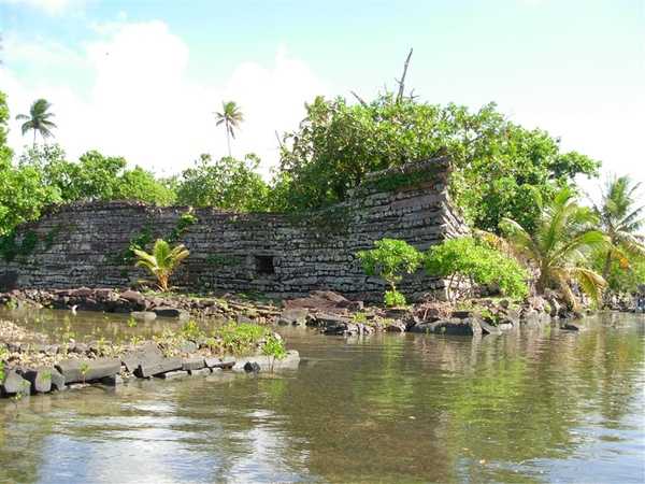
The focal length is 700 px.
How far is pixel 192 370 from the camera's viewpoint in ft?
29.5

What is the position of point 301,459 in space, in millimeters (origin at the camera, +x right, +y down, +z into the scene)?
(-155, 1609, 5184)

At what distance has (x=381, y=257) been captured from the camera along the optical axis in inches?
718

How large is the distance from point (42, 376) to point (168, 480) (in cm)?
326

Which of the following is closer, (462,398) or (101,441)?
(101,441)

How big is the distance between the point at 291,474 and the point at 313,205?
21.3 m

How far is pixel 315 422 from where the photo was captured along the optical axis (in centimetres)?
643

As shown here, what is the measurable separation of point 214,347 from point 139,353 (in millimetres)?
1653

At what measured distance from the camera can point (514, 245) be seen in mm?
24594

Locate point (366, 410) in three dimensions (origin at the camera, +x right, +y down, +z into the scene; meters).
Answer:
(0.43, 1.68, 6.99)

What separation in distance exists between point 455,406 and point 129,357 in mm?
3971

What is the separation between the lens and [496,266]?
1853 centimetres

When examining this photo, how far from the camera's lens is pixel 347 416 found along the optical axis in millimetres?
6680

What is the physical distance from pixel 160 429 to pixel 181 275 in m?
19.2

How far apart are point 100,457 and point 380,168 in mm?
20235

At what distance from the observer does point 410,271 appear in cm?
1852

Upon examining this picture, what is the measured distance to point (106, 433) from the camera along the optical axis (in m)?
5.73

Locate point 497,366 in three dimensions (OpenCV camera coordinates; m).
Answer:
(2.61, 1.85, 10.47)

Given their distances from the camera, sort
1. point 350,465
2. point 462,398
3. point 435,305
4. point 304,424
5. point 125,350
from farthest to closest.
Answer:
point 435,305
point 125,350
point 462,398
point 304,424
point 350,465

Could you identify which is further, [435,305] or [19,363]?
[435,305]

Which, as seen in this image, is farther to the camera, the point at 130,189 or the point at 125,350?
the point at 130,189

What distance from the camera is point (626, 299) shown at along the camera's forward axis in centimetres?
3941

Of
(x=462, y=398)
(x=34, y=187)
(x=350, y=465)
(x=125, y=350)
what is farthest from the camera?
(x=34, y=187)
